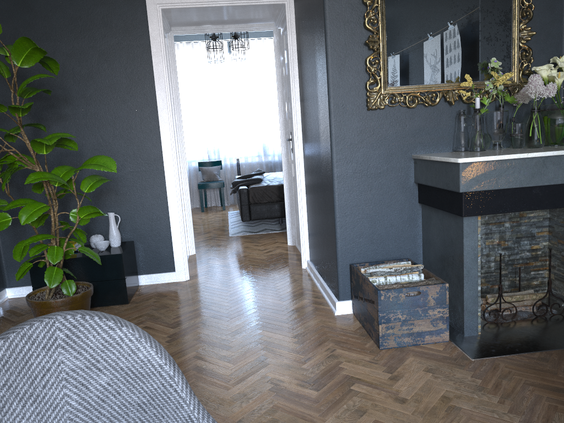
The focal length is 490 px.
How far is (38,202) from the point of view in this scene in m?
2.75

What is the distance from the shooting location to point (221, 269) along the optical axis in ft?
14.4

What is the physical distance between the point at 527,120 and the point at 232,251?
9.87 ft

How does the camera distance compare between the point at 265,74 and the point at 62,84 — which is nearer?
the point at 62,84

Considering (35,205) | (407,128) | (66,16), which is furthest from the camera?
(66,16)

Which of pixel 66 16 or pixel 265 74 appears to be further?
pixel 265 74

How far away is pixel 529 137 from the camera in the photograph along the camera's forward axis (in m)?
2.77

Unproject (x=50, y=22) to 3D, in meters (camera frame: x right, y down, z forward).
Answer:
(-1.75, -1.49, 3.70)

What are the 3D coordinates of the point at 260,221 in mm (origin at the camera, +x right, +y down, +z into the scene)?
(-300, 25, 6739)

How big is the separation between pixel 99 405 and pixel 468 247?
2.08m

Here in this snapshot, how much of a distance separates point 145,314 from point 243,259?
4.86ft

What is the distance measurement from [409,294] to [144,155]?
242cm

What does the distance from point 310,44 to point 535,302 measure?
7.08ft

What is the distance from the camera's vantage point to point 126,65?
3809 millimetres

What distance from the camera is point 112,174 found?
393 cm

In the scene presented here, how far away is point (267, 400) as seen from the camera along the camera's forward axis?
7.07 ft

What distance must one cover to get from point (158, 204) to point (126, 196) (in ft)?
0.87

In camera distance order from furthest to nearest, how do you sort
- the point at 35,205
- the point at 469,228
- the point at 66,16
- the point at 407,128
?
the point at 66,16 → the point at 407,128 → the point at 35,205 → the point at 469,228

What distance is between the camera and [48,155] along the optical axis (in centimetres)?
385

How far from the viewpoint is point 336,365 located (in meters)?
2.43

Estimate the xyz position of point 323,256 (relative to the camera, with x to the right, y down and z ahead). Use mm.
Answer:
(301, 272, 3530)

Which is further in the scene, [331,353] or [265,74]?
[265,74]

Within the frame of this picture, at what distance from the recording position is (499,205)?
2.51 meters
